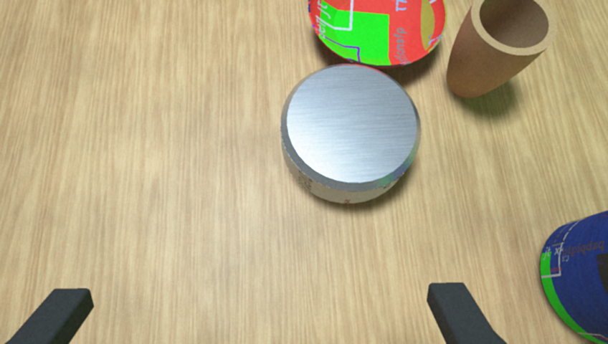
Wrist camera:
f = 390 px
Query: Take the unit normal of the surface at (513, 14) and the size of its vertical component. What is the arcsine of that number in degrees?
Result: 3 deg
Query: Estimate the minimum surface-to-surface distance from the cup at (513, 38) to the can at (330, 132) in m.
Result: 0.040 m
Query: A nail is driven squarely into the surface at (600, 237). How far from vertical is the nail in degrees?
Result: 90 deg
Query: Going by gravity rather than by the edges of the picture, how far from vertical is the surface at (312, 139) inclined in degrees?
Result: 90 deg
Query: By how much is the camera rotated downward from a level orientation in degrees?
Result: 71 deg
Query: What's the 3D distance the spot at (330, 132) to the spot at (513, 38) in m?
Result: 0.138 m
